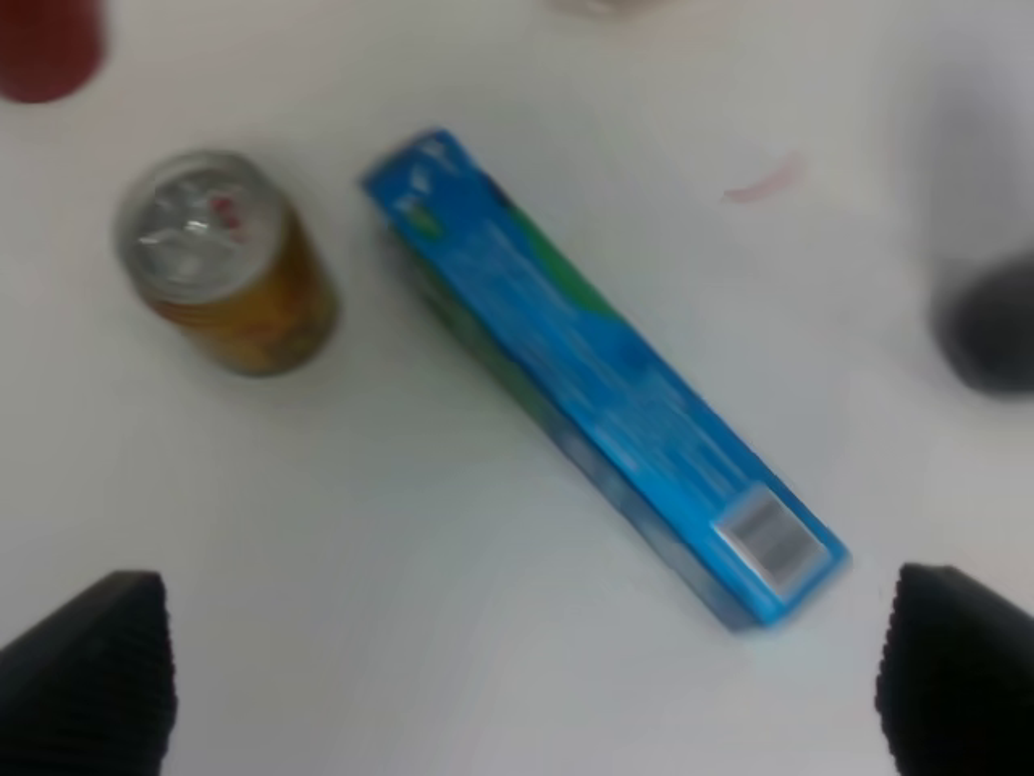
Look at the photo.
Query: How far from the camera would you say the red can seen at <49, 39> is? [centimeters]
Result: 43.2 centimeters.
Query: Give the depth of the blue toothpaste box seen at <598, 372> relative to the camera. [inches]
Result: 14.4 inches.
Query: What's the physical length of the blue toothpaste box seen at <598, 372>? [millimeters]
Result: 228 millimeters.
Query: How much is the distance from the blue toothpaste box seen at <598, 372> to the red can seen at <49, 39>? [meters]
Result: 0.286 meters.
